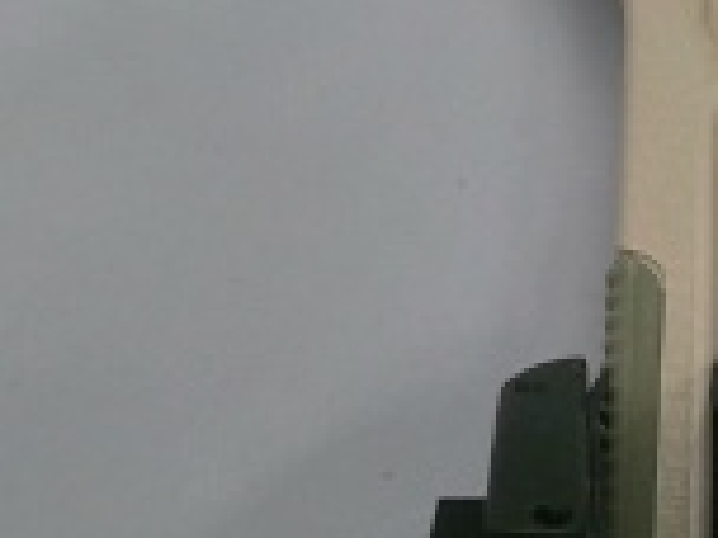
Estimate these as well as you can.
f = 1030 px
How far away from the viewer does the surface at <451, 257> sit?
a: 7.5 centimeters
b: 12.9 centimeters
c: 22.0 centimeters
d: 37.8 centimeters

b

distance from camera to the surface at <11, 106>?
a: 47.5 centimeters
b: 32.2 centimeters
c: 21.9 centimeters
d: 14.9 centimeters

d

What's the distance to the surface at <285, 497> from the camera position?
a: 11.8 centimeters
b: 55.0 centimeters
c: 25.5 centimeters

a

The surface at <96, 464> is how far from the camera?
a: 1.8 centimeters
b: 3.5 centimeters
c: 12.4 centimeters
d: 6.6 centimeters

c

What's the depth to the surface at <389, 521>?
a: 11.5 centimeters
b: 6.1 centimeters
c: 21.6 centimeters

a

